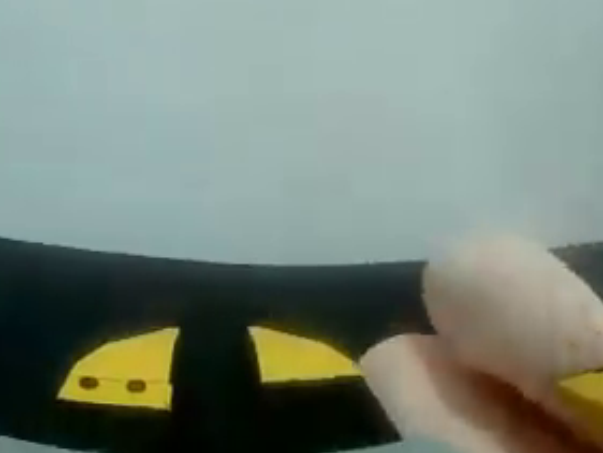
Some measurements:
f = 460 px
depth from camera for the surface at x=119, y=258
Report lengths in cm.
Its depth is about 45.1cm.
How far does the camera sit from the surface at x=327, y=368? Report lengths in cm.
The camera is 9.6cm from the surface at x=327, y=368.
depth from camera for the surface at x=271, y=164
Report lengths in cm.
About 49.3cm from the camera.
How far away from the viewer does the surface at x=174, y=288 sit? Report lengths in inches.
Maybe 15.6in.
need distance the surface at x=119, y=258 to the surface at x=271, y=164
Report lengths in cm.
Best guess: 19.3cm.
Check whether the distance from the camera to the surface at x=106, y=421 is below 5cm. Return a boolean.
False
